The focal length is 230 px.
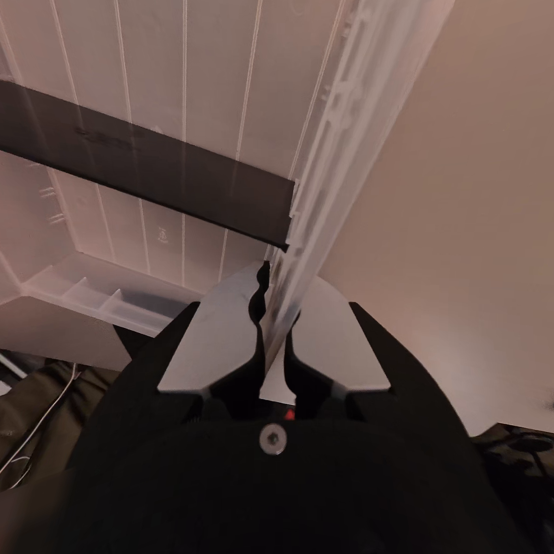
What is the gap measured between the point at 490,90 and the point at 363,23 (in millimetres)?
73

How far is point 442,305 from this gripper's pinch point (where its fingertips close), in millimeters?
141

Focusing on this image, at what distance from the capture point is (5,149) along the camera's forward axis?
0.092 meters

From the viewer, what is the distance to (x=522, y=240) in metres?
0.143

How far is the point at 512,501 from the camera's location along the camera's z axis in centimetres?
98.3

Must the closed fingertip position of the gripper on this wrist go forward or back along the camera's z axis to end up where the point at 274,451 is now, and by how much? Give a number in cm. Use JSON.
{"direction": "back", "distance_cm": 9.1}

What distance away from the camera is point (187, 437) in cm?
5.0

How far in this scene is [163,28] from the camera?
0.371 feet

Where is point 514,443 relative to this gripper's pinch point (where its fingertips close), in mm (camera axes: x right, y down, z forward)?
(1509, 1062, 1329)

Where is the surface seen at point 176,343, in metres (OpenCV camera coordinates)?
(-0.034, 0.022, 0.078)

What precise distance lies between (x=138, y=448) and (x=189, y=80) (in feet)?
0.529

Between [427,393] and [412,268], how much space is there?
127mm

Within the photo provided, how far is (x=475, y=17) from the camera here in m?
0.094

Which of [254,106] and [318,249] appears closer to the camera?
[318,249]

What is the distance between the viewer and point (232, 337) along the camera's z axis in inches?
3.14

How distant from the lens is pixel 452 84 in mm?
107

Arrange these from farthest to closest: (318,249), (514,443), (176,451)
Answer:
(514,443) > (318,249) > (176,451)

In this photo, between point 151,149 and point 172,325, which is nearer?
point 172,325

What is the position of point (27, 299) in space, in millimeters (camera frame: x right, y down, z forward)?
(-327, 30, 304)

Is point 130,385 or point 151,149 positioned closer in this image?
point 130,385

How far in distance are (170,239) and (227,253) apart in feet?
0.160

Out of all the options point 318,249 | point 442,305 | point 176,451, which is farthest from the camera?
point 442,305

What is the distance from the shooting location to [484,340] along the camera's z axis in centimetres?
19.8

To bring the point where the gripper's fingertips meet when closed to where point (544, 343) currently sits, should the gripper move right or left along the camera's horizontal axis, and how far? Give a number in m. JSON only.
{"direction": "right", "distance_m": 0.216}

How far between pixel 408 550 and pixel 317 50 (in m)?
0.165

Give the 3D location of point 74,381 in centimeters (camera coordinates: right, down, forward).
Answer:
(-38.7, 19.9, 44.3)

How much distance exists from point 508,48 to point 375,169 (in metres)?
0.064
